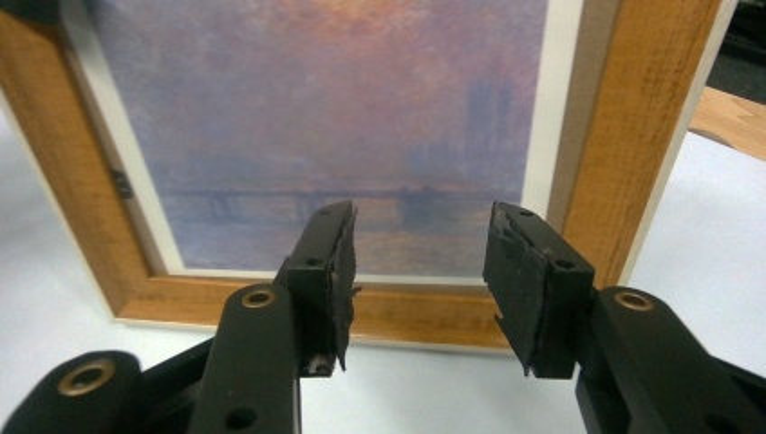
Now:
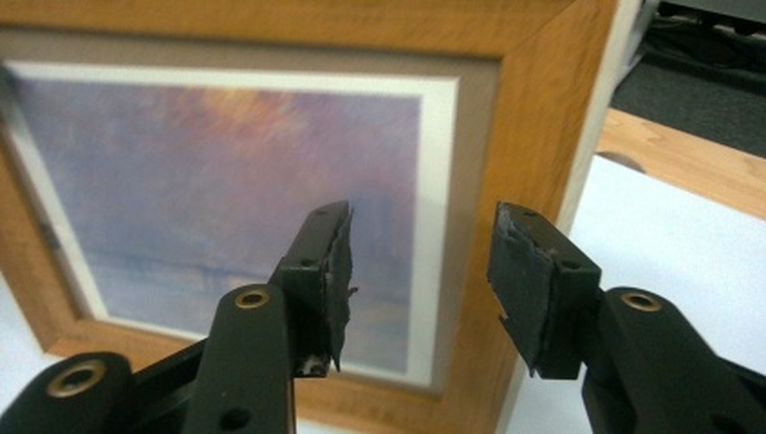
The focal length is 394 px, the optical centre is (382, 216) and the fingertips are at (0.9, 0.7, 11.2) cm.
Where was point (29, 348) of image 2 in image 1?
[98, 313]
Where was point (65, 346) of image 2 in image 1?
[137, 307]
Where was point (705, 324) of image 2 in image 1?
out of view
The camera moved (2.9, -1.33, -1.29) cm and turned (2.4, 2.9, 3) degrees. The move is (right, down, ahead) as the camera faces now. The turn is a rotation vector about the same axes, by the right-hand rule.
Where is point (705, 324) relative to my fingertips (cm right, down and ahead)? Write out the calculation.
In image 1: out of view, so can't triangulate
Estimated depth ≈ 22.2 cm
Right of the camera ≈ 18.4 cm
Down from the camera ≈ 6.2 cm
From the fingertips = (right, down, depth) − fingertips = (18.4, 6.2, 22.2) − (0.9, 0.7, 11.2) = (17.5, 5.5, 11.0) cm
Between the fingers? no
